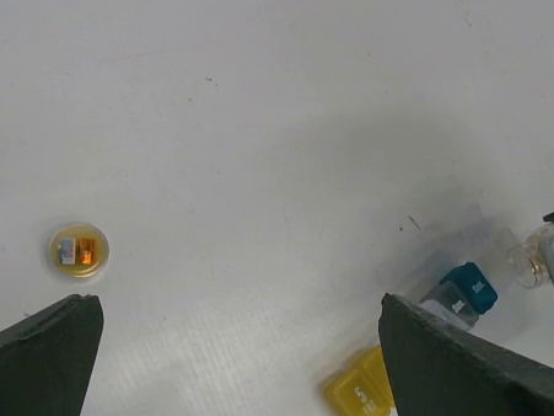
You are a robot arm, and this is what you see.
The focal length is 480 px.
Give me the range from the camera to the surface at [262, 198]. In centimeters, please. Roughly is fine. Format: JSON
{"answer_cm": 39}

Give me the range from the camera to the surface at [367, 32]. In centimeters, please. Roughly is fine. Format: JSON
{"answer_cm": 50}

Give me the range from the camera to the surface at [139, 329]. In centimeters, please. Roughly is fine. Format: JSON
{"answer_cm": 32}

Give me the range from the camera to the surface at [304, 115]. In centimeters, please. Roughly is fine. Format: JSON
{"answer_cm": 43}

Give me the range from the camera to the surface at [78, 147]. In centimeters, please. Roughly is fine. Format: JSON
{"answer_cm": 35}

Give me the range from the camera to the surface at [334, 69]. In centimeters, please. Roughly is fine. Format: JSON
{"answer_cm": 47}

